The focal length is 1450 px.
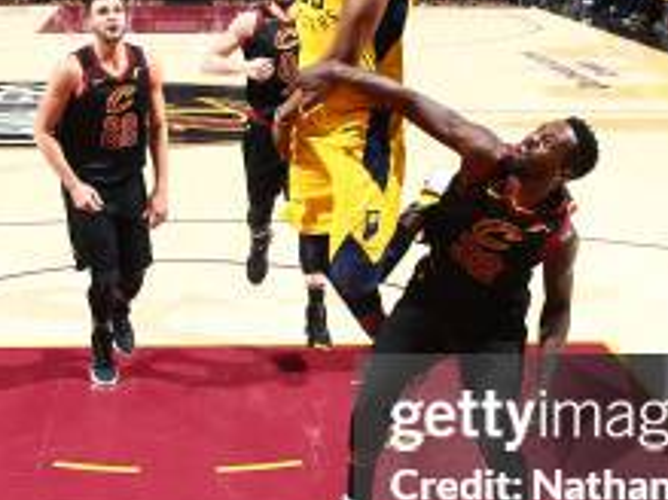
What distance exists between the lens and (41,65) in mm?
18366

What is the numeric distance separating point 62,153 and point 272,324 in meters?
1.90

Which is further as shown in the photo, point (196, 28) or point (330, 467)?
point (196, 28)

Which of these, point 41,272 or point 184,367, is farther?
point 41,272

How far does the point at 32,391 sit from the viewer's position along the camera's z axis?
6671 mm

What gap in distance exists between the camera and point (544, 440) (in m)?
6.29

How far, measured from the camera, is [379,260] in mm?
4700

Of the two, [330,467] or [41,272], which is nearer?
[330,467]

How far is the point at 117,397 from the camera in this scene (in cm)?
664

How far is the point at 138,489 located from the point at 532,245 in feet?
6.65

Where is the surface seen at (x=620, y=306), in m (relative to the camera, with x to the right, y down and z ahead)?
(1.59, 0.31, 8.33)

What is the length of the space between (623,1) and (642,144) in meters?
11.9

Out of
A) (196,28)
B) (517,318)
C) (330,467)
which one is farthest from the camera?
(196,28)

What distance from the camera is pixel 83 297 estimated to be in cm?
834

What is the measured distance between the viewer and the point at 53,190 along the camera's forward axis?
36.9ft

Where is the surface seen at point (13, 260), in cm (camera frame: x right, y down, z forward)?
(-204, 7, 911)

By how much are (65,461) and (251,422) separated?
2.94 ft

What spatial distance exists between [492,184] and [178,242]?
5.49 metres

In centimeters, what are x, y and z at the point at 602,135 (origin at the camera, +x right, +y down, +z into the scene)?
(255, -110, 1427)

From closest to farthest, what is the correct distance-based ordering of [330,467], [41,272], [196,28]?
[330,467], [41,272], [196,28]

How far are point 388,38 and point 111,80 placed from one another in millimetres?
2027

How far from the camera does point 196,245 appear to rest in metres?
9.58

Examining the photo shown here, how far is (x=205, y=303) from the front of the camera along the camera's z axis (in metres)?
8.24
